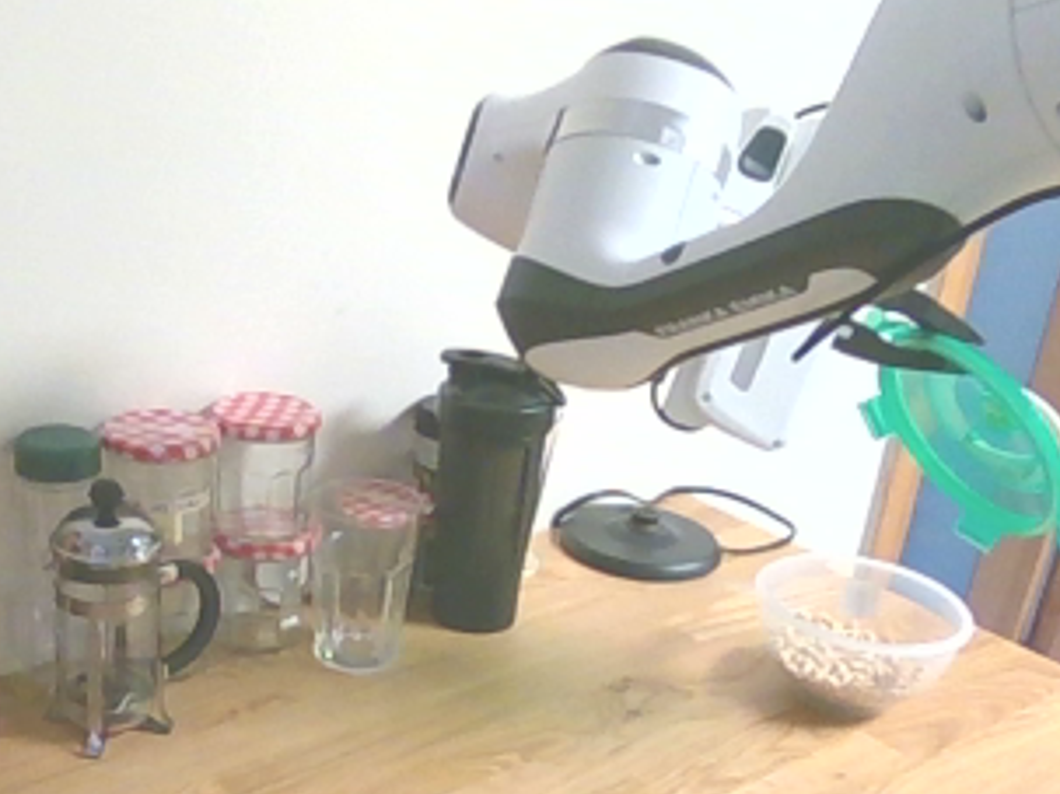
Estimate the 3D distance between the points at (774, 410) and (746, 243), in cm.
27.7
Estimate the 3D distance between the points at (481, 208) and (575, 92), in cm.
9.1
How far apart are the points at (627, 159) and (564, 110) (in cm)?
5.4
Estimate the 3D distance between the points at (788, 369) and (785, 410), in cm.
2.6
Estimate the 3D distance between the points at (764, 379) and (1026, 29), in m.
0.374
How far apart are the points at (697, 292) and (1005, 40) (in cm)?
16.2
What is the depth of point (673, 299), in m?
0.621
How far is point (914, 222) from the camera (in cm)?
53.3
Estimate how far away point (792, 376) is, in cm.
83.7
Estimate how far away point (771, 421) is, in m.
0.845
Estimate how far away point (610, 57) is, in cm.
69.4
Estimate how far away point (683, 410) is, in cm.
85.2
